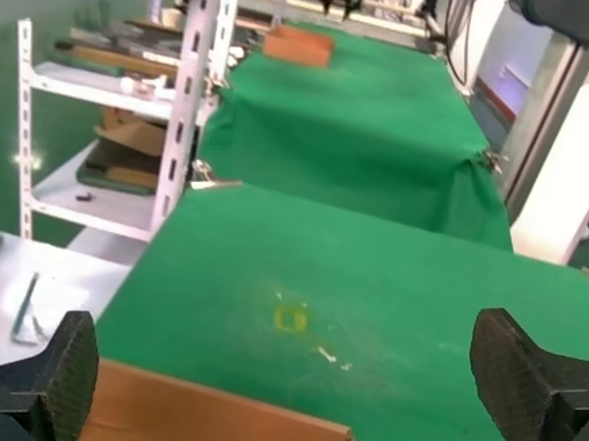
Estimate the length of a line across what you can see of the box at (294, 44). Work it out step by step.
Real size: about 18.1 cm
Edges: (265, 37), (330, 54)
Apparent size = sqrt((330 - 265)^2 + (54 - 37)^2) = 67 px
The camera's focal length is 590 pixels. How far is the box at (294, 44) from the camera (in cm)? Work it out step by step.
Distance = focal length * real size / apparent size = 590 * 18.1 / 67 = 159.4 cm
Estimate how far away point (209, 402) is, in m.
0.39
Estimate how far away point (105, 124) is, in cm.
195.5
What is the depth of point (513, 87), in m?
4.64
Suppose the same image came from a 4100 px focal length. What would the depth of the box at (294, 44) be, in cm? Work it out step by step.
Distance = focal length * real size / apparent size = 4100 * 18.1 / 67 = 1107.6 cm
